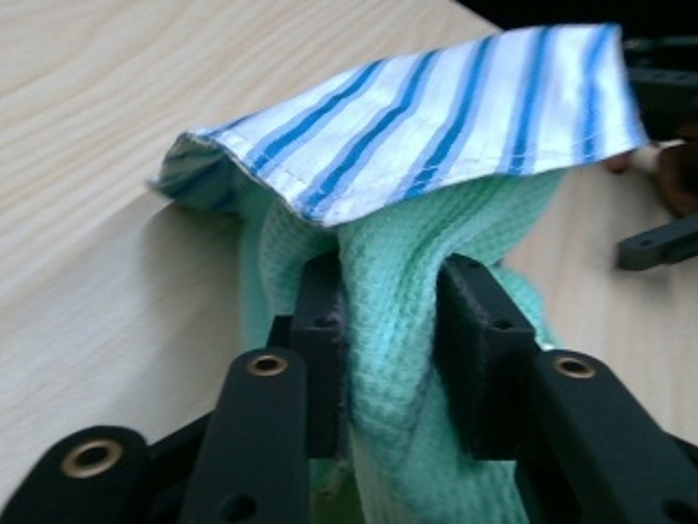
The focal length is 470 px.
**Question:** Tell me the distance from the camera to the striped cloth at [430, 118]. I need it in centimetres. Answer in JSON.
**Answer:** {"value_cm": 10.6}

**Question:** Is the surface at [251, 498] nearer to the point the photo was taken from than the surface at [502, 228]? Answer in JSON.
**Answer:** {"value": true}

**Question:** Please compute the straight-line distance between the striped cloth at [430, 118] and the surface at [251, 498]. I need it in centimetres. Answer in JSON.
**Answer:** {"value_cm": 8.6}

**Question:** Relative to the camera, is the surface at [123, 370] nearer than the surface at [417, 501]? Answer in JSON.
**Answer:** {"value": false}

**Question:** How far from the camera would you say the surface at [528, 494] is in centimetres? Answer in JSON.
**Answer:** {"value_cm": 6.8}

**Question:** Between the surface at [328, 378] and the surface at [217, 66], which is at greater depth? Answer in JSON.
**Answer:** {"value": "surface at [217, 66]"}

